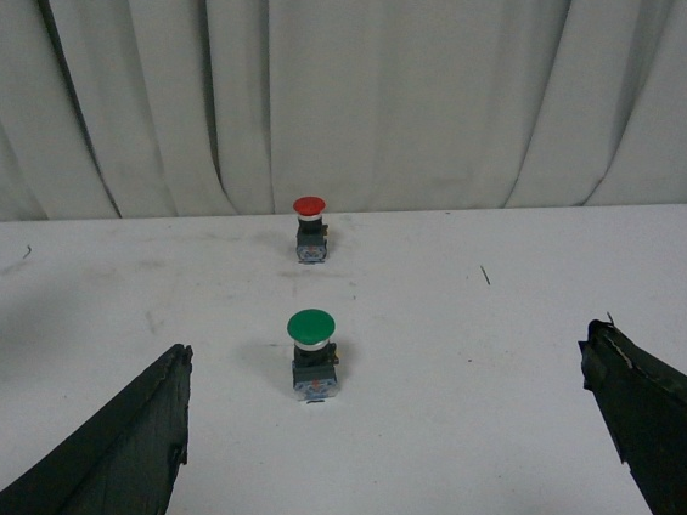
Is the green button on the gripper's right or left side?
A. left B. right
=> A.
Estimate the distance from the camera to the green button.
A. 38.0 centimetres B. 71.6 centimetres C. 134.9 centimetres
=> A.
